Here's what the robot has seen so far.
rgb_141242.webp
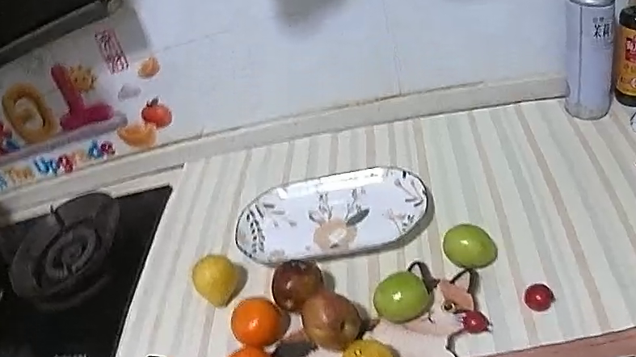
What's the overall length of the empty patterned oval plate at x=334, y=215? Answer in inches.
about 11.6 inches

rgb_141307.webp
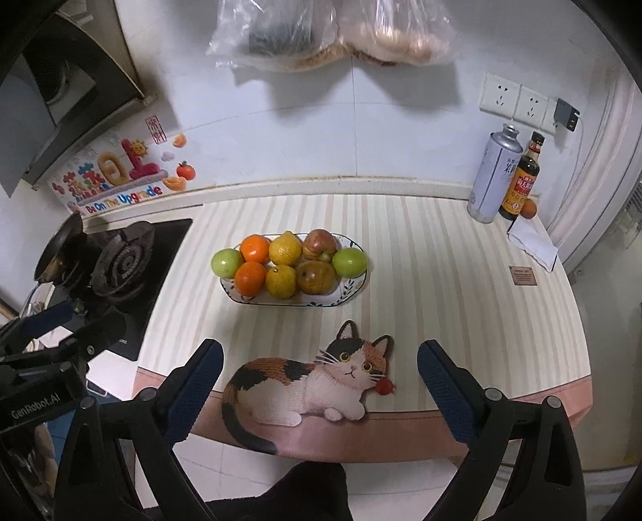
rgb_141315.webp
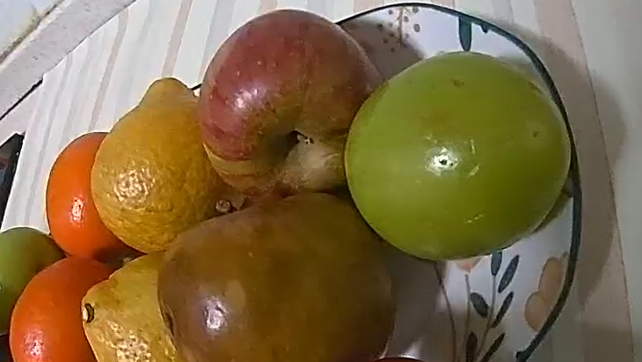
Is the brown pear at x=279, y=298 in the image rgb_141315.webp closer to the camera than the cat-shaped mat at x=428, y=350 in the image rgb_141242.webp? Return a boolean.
true

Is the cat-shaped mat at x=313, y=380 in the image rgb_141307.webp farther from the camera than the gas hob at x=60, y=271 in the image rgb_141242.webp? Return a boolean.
false

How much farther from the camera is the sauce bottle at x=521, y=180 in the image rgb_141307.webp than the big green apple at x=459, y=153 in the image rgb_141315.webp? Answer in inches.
11.2 inches

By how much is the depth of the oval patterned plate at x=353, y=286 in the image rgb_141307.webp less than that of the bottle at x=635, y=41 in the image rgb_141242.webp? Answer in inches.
11.8 inches

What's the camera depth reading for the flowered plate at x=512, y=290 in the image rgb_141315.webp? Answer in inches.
about 6.0 inches

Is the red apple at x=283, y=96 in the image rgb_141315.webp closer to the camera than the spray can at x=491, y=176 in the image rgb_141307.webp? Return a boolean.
true

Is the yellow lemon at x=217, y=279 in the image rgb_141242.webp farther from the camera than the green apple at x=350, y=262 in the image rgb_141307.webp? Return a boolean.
true

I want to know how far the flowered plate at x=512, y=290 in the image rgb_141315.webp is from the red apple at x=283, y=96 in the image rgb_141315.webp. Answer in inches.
about 3.4 inches

